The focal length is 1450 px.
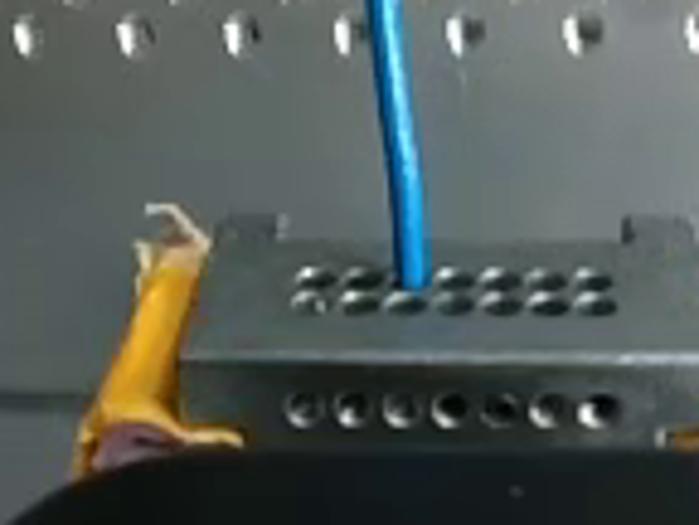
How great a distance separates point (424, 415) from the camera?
0.385 feet

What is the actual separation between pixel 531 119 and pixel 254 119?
0.164ft

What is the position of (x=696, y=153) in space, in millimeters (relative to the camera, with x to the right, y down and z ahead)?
(58, -18, 240)

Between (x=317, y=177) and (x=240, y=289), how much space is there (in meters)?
0.134

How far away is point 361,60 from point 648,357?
0.483 ft

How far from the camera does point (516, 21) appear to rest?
0.243 meters

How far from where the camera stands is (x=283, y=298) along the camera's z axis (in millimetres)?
124

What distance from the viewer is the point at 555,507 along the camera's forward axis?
0.082 m

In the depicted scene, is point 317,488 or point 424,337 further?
point 424,337

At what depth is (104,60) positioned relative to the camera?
26.5cm

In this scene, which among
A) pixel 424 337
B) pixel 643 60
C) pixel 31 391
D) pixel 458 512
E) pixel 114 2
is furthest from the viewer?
pixel 31 391

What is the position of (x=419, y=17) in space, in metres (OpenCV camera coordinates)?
(0.012, -0.042, 0.248)

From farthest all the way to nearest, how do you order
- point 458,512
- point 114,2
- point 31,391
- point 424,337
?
point 31,391
point 114,2
point 424,337
point 458,512

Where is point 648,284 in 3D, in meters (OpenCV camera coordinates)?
(0.025, 0.002, 0.121)

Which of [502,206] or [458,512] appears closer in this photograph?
[458,512]

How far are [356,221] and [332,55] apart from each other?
0.030m

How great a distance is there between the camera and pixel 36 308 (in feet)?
0.920

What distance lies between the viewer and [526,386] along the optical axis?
115 mm

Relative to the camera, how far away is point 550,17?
0.241m

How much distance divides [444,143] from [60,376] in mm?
88

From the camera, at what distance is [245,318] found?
0.122 m

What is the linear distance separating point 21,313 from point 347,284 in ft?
0.552
